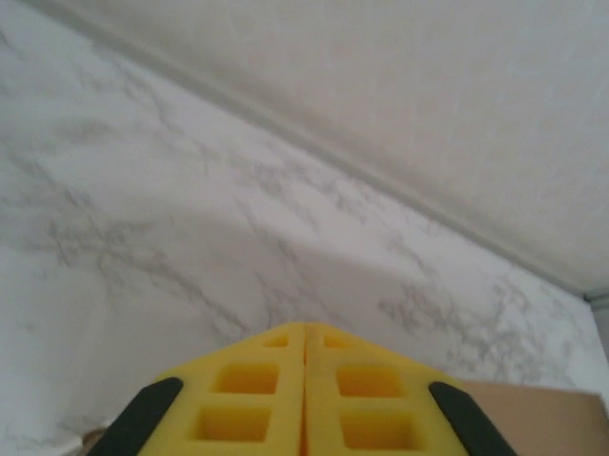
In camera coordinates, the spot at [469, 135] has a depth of 465 mm.
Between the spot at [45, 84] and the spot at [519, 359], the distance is 662 mm.
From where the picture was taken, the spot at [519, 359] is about 533 mm away.
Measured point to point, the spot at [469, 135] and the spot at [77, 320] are 459 mm apart.
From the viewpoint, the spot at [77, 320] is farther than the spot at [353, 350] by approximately 192 mm.
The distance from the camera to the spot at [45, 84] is 329 mm.
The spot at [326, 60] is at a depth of 404 mm.
